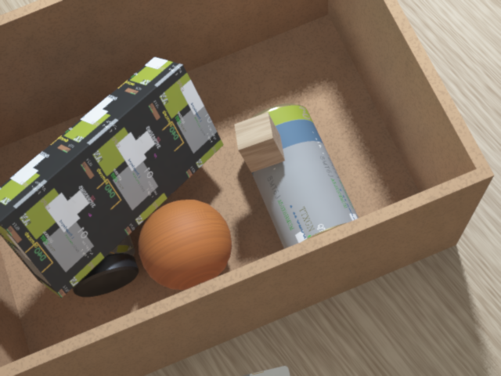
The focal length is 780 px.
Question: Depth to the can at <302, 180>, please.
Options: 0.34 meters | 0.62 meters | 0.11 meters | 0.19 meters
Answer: 0.62 meters

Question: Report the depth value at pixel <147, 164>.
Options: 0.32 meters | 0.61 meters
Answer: 0.61 meters

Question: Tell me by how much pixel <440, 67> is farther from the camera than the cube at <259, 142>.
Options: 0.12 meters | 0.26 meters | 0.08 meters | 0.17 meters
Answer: 0.12 meters

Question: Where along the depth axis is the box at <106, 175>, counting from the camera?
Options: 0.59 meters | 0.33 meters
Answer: 0.59 meters

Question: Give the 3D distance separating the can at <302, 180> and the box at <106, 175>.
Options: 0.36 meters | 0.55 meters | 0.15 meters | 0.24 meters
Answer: 0.15 meters

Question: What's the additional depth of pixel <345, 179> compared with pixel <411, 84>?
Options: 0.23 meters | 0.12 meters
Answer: 0.12 meters

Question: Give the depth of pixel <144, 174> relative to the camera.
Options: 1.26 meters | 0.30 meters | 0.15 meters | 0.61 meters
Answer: 0.61 meters

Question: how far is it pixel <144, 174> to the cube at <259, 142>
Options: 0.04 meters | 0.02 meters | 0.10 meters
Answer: 0.10 meters

